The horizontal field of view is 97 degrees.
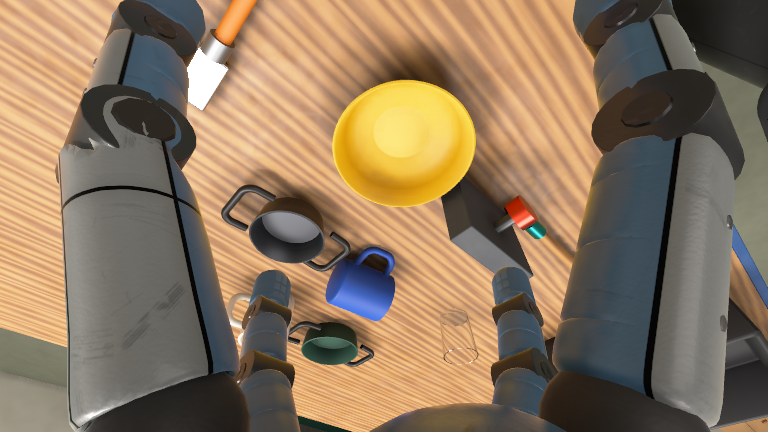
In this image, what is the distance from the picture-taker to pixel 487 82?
14.31 inches

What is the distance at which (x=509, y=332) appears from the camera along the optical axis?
139 mm

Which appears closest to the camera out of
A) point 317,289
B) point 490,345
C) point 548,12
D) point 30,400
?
point 548,12

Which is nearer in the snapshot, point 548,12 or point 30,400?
point 548,12

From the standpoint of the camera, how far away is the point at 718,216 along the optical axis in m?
0.05

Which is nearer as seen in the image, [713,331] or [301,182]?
[713,331]

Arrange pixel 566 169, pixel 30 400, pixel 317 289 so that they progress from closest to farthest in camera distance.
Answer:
pixel 566 169, pixel 317 289, pixel 30 400

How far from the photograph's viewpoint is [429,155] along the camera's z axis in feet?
1.34

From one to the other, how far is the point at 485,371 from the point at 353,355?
0.33 metres

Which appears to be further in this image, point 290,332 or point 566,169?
point 290,332

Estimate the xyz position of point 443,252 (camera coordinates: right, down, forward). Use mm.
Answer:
(93, 57, 536)

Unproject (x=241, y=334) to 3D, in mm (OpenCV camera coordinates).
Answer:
(-220, 183, 529)

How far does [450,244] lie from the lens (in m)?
0.52

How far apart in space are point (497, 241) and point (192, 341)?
367 millimetres

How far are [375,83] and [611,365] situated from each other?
36.0 cm

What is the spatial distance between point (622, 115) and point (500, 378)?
96 millimetres

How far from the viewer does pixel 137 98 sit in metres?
0.06

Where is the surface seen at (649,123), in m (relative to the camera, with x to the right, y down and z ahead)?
(0.043, -0.015, 0.056)

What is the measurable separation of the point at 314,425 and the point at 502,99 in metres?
2.29

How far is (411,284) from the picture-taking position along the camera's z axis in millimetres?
588

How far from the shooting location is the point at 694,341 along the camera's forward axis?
0.130 ft

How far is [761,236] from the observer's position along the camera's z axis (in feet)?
5.41

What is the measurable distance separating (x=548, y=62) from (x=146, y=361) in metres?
0.41
